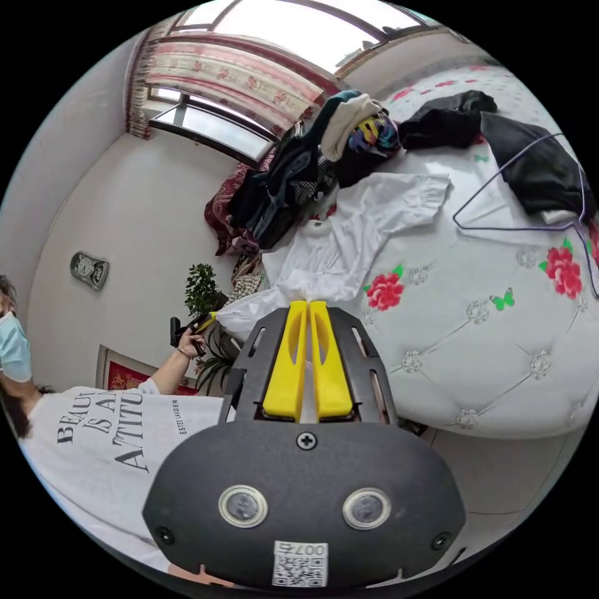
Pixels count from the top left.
pixel 345,369 distance from lens (metres): 0.072
pixel 151,234 z distance from camera (metres): 1.118
camera depth of pixel 389,448 (metres): 0.039
distant one of pixel 433,389, pixel 268,224: pixel 268,224
depth reading for pixel 203,216 (metres): 1.358
range to pixel 335,366 (metres): 0.073
